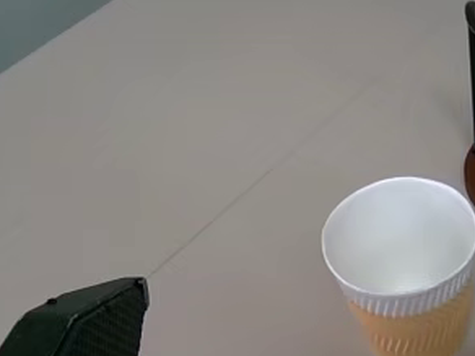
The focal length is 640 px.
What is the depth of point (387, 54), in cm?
54.3
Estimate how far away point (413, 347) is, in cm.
31.7
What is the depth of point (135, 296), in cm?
10.0
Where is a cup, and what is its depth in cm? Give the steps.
Pixel: (400, 239)
Edges: (372, 185), (459, 348)
Size in the image = sqrt((459 - 372)**2 + (348 - 185)**2) = 185 px
Physical size ~ 9.8 cm
Distance from the camera = focal length * physical size / size in the image = 640 * 9.8 / 185 = 33.9 cm
